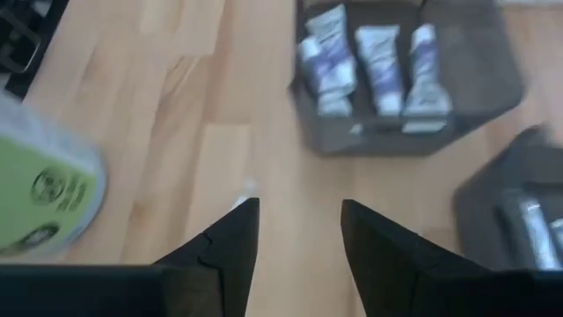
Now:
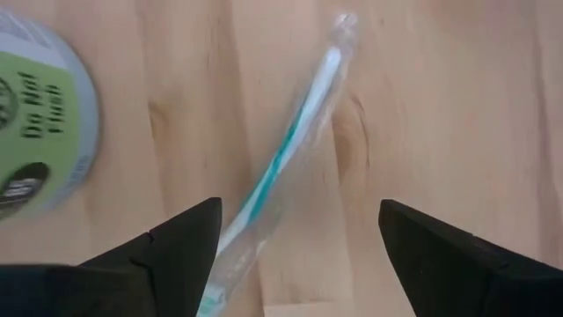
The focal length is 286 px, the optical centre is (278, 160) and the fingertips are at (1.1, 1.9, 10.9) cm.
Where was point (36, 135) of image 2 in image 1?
[62, 209]
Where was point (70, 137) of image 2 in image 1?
[78, 214]
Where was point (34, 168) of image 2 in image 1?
[51, 227]
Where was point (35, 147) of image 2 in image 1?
[58, 215]
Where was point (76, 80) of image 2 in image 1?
[97, 184]
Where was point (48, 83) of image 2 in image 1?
[82, 183]
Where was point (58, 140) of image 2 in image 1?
[71, 214]
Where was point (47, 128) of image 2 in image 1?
[69, 206]
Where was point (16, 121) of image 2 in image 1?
[57, 199]
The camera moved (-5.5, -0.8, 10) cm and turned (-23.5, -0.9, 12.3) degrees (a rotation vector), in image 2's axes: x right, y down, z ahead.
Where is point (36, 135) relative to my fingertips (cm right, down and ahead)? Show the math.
In image 1: (62, 209)
Lens distortion: small
Corrected for the turn = (62, 209) rotated by (23.5, 0.9, -12.3) degrees = (75, 135)
Disparity in x = 75 - 36 = 39 px
Pixels from centre = 75 - 278 = -203 px
Depth = (focal length * move right - pixels from centre * move ahead) / disparity = (286 * (-5.5) - (-203) * 10) / 39 = (-1573 - (-2030)) / 39 = 457 / 39 = 11.7 cm
Right of the camera = (x - centre x) * depth / focal length = (36 - 278) * 11.7 / 286 = -9.9 cm
Down from the camera = (y - centre y) * depth / focal length = (135 - 160) * 11.7 / 286 = -1.0 cm
Offset = (right, down, depth) - fingertips = (-9.9, -1.0, 11.7) - (1.1, 1.9, 10.9) = (-11.0, -2.9, 0.8) cm
Would closing now pinch that exact spot? no
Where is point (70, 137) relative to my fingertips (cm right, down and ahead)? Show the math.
In image 1: (78, 214)
Lens distortion: small
Corrected for the turn = (78, 214) rotated by (23.5, 0.9, -12.3) degrees = (92, 136)
Disparity in x = 92 - 70 = 22 px
Pixels from centre = 92 - 278 = -186 px
Depth = (focal length * move right - pixels from centre * move ahead) / disparity = (286 * (-5.5) - (-186) * 10) / 22 = (-1573 - (-1860)) / 22 = 287 / 22 = 13.0 cm
Right of the camera = (x - centre x) * depth / focal length = (70 - 278) * 13.0 / 286 = -9.5 cm
Down from the camera = (y - centre y) * depth / focal length = (137 - 160) * 13.0 / 286 = -1.0 cm
Offset = (right, down, depth) - fingertips = (-9.5, -1.0, 13.0) - (1.1, 1.9, 10.9) = (-10.6, -2.9, 2.1) cm
Would closing now pinch that exact spot? no
